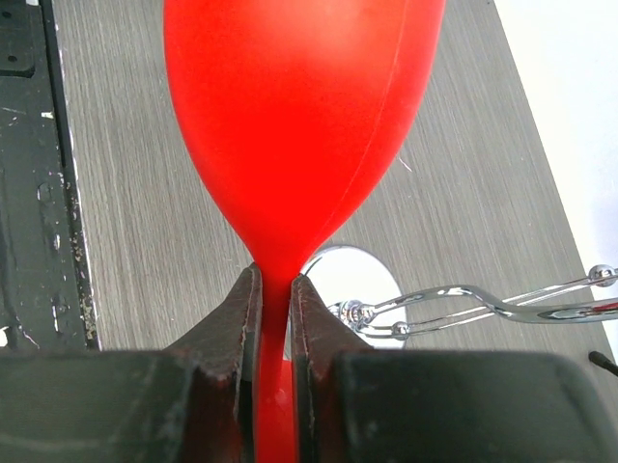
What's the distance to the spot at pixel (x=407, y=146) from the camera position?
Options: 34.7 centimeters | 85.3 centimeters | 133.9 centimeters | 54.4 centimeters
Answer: 54.4 centimeters
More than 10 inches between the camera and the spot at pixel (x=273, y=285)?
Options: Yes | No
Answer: No
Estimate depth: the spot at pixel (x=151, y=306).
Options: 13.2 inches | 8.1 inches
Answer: 13.2 inches
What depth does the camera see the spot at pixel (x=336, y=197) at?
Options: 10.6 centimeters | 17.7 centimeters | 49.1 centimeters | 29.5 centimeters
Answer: 10.6 centimeters
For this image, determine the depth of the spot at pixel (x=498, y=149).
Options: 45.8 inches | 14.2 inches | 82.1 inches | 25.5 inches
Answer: 25.5 inches
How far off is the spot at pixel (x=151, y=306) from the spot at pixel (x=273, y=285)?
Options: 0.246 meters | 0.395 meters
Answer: 0.246 meters
